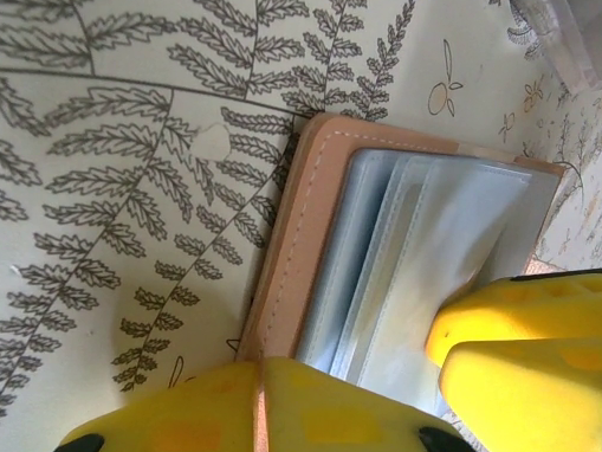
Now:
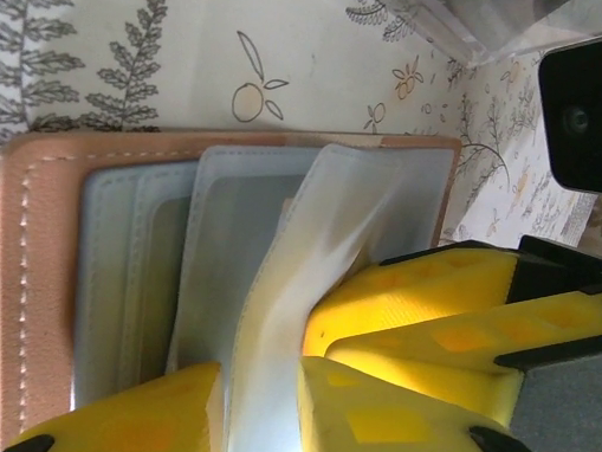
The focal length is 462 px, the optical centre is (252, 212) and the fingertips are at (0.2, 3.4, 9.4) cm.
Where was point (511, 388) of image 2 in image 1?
out of view
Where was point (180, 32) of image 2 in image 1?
[414, 35]
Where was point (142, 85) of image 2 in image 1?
[386, 74]
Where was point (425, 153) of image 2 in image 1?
[540, 176]
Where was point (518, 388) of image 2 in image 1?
out of view
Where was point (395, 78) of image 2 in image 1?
[525, 92]
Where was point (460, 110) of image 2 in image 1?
[561, 128]
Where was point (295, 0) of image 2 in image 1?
[480, 18]
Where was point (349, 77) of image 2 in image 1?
[498, 87]
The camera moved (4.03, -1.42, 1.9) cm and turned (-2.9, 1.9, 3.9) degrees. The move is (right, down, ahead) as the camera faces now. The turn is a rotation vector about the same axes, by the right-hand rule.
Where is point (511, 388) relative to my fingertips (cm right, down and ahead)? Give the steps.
Same point in image 1: out of view, so can't triangulate
Depth by eye: about 8.3 cm
Right of the camera = (x - centre x) * depth / focal length = (511 - 252) * 8.3 / 462 = 4.7 cm
Down from the camera = (y - centre y) * depth / focal length = (388 - 212) * 8.3 / 462 = 3.2 cm
Offset = (right, down, depth) - fingertips = (4.7, 3.2, 8.3) - (0.2, 3.4, 9.4) = (4.5, -0.2, -1.1) cm
Would the fingertips close on that exact spot? maybe
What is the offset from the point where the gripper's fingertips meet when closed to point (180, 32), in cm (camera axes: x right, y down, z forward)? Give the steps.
Same point in image 1: (414, 35)
Lens distortion: small
Corrected for the turn = (414, 35) rotated by (2.9, -1.9, -3.9) degrees = (387, -1)
Shift in x = 387 - 180 = 207 px
Pixels from centre = 387 - 252 = 135 px
Depth = (focal length * move right - pixels from centre * move ahead) / shift = (462 * 4.03 - 135 * 1.9) / 207 = (1861.86 - 256.5) / 207 = 1605.36 / 207 = 7.8 cm
Right of the camera = (x - centre x) * depth / focal length = (180 - 252) * 7.8 / 462 = -1.2 cm
Down from the camera = (y - centre y) * depth / focal length = (32 - 212) * 7.8 / 462 = -3.0 cm
Offset = (right, down, depth) - fingertips = (-1.2, -3.0, 7.8) - (0.2, 3.4, 9.4) = (-1.4, -6.4, -1.6) cm
Would the fingertips close on that exact spot? no
